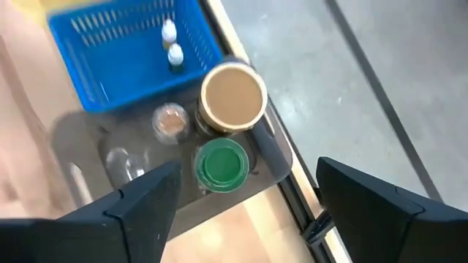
Q1. What is the up/down distance the TCP must travel in the tool frame to align with the small jar at (x=176, y=53)?
(1) down 42 mm
(2) up 42 mm
A1. (2)

Q2. If I'm the end effector, what's the offset to the brown cup from my fingertips?
A2. Left 11 mm, up 12 mm, forward 109 mm.

Q3. For the green lid, what's the left/right correction for the gripper?
(1) left 20 mm
(2) right 20 mm
A3. (1)

Q4. Checking: how far is the small jar at (x=176, y=53) from my camera right now?
(1) 82 mm
(2) 510 mm
(3) 277 mm
(4) 151 mm
A4. (3)

